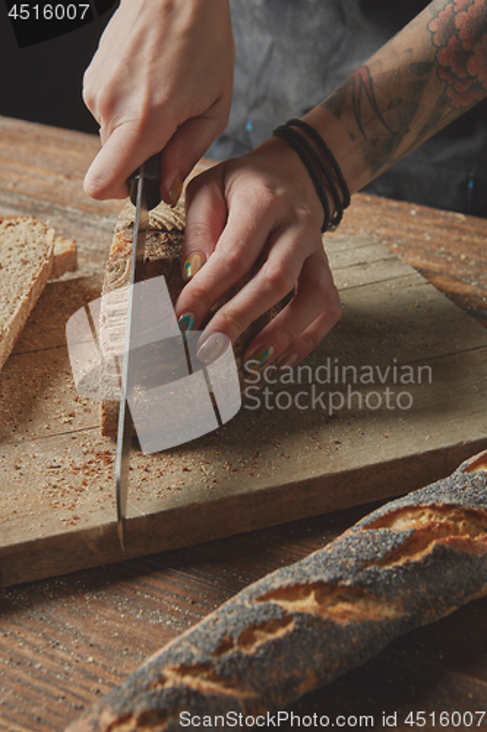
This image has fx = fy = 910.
Tell me how far into the scene the knife sits, measured from the camera.
1. 46.0 cm
2. 107.6 cm
3. 70.4 cm
4. 30.1 cm
1
distance from camera to the braided bracelet at 318,169?
1. 8.0 cm
2. 15.0 cm
3. 27.9 cm
4. 51.9 cm
4
In three-dimensional space, how far apart are the braided bracelet at 318,169 and the knife at 142,204?
1. 45.3 cm
2. 11.5 cm
3. 90.2 cm
4. 22.8 cm
2
What's the distance to the spot at pixel 152,280 from the camera position?
1. 46.6 cm
2. 27.7 cm
1
depth from camera for the spot at pixel 322,483
1. 91.9 cm
2. 10.2 cm
3. 44.1 cm
4. 21.2 cm
3
In this picture, how far from the camera is the spot at pixel 25,573?
1. 23.5 cm
2. 40.9 cm
2
Give me the range from the camera to the spot at pixel 249,179.
1. 90.7 cm
2. 48.2 cm
2
Q: distance between the spot at pixel 322,483 and the spot at pixel 249,179?
1. 16.5 cm
2. 11.6 cm
1
